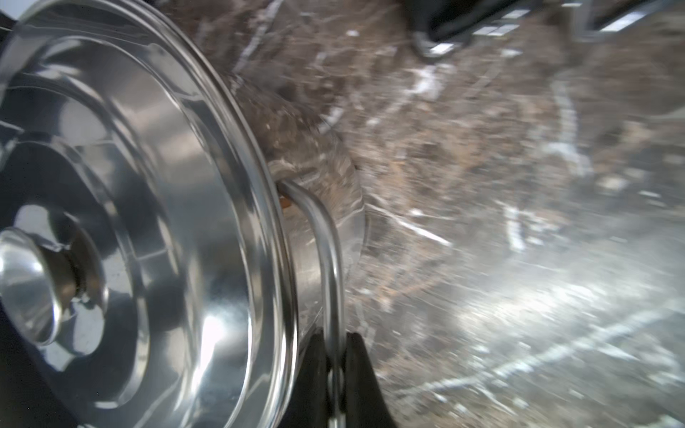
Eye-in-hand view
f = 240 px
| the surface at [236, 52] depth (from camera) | 275 millimetres |
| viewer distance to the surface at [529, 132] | 193 millimetres |
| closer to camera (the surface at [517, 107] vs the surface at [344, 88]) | the surface at [517, 107] |
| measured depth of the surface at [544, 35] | 180 millimetres |
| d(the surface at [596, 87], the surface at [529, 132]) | 47 millimetres |
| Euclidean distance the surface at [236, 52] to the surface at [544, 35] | 291 millimetres |
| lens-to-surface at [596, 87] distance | 175 millimetres |
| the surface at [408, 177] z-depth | 231 millimetres |
